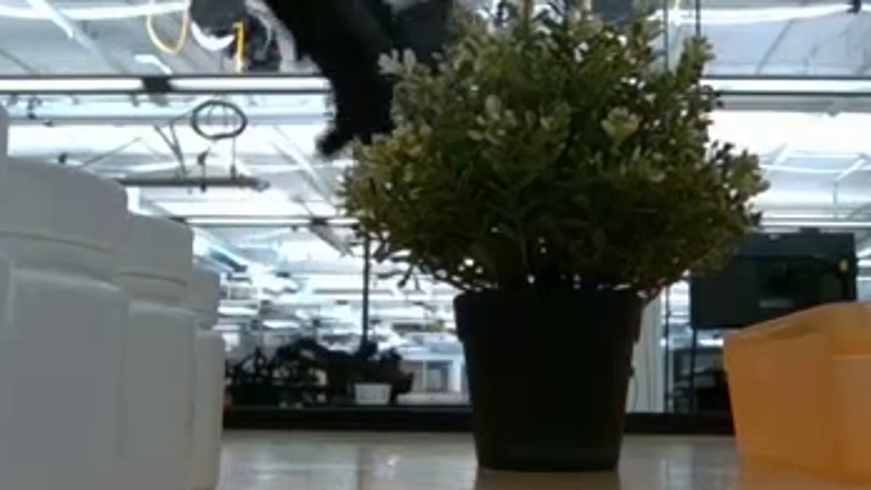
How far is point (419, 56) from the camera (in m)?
0.47
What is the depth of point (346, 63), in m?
0.53
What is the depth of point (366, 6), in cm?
53.6
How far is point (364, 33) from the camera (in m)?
0.53
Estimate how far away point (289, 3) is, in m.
0.52
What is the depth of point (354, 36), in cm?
52.7
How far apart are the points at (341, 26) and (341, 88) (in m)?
0.04
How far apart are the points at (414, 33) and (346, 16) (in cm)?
7.6
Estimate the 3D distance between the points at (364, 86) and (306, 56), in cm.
5.0
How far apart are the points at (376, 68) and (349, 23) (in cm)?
3.2
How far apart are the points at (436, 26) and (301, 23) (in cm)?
10.3
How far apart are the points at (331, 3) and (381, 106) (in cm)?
7.6
